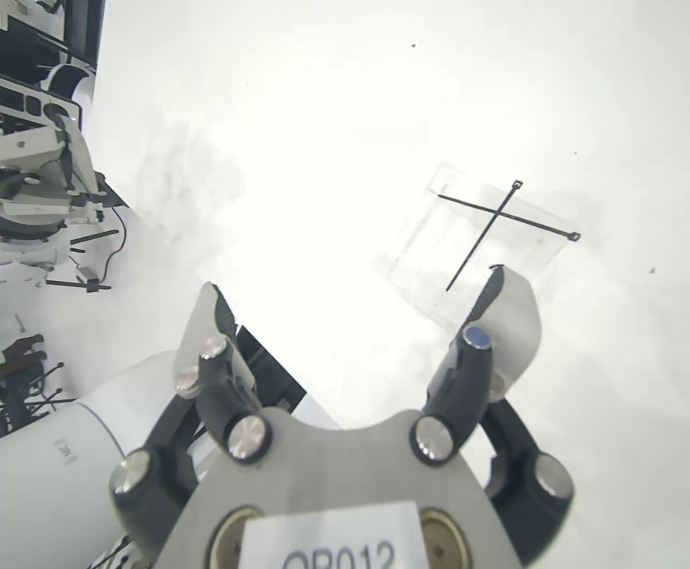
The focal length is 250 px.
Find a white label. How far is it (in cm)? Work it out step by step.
Location: (381, 536)
Edge pixels: (243, 535), (421, 535)
Apparent size = 421 − 243 = 178 px
Real size ≈ 3.3 cm
Depth = focal length × real size ÷ apparent size = 250 × 3.3 ÷ 178 = 4.6 cm
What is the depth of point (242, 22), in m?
0.282
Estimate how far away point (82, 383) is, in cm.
267.9
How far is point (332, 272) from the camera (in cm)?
26.6
